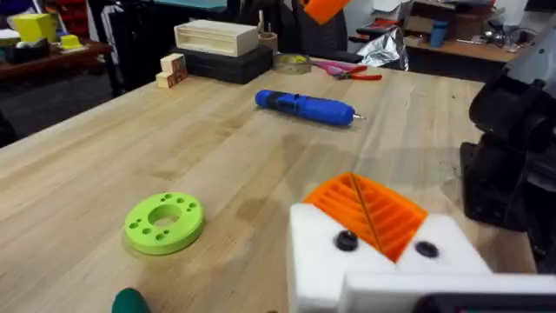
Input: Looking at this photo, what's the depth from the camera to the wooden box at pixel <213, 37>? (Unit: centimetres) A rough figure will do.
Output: 78 centimetres
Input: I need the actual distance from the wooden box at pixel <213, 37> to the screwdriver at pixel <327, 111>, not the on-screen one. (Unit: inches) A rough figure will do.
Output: 15 inches
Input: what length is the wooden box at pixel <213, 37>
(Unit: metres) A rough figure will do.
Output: 0.22 metres
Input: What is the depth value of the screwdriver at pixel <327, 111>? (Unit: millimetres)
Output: 591 millimetres
